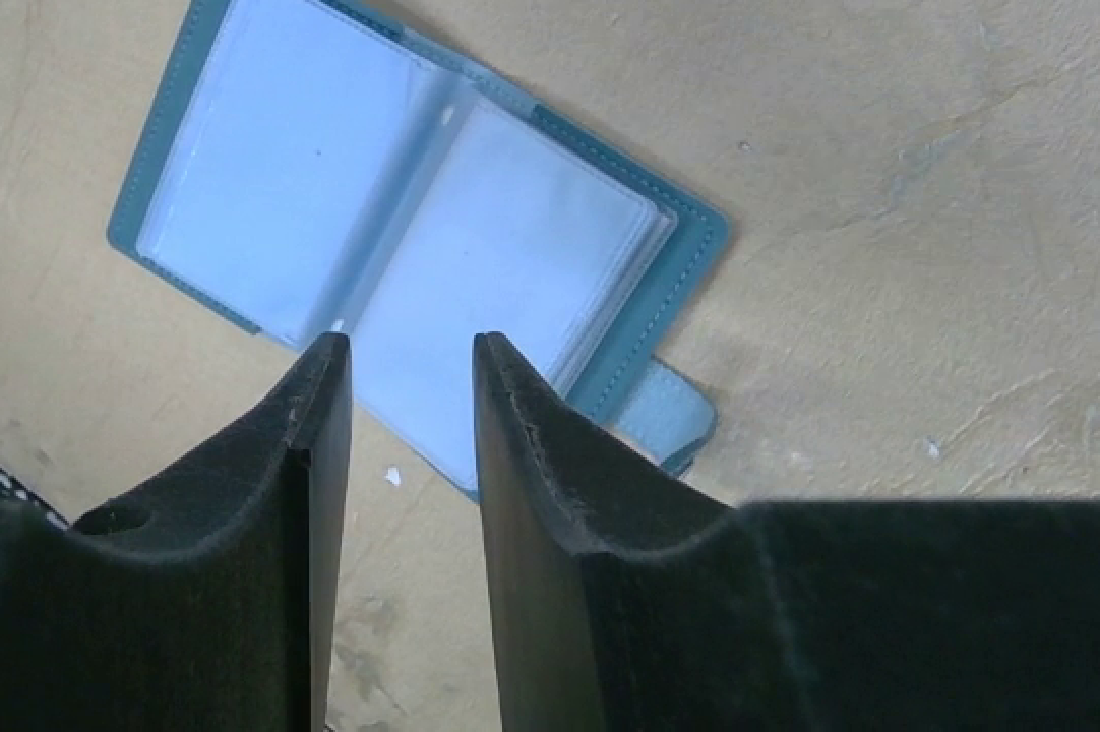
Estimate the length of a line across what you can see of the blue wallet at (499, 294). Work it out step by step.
Physical size ~ 17.8 cm
Edges: (160, 82), (710, 426)
Apparent size = sqrt((710 - 160)**2 + (426 - 82)**2) = 649 px
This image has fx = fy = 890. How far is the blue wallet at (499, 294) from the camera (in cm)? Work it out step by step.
Depth = focal length * physical size / apparent size = 890 * 17.8 / 649 = 24.4 cm
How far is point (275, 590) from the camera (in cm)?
7.5
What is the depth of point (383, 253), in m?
0.25
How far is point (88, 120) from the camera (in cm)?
31.2
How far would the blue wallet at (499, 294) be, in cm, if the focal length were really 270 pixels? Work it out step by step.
Depth = focal length * physical size / apparent size = 270 * 17.8 / 649 = 7.4 cm
